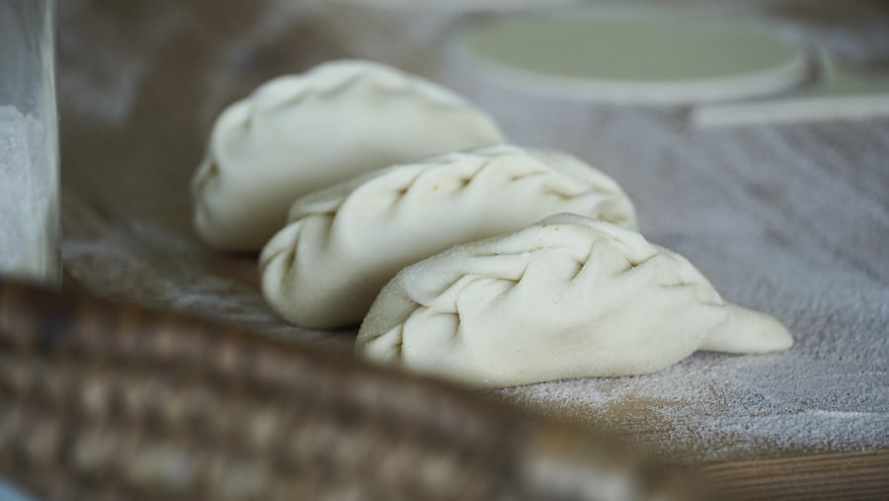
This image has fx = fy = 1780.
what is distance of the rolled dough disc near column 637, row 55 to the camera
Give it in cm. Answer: 66.3 centimeters
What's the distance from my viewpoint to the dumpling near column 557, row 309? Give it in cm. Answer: 40.7 centimeters
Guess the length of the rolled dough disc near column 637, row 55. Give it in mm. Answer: 130 millimeters
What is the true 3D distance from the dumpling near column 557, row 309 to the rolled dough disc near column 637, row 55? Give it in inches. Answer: 10.8 inches
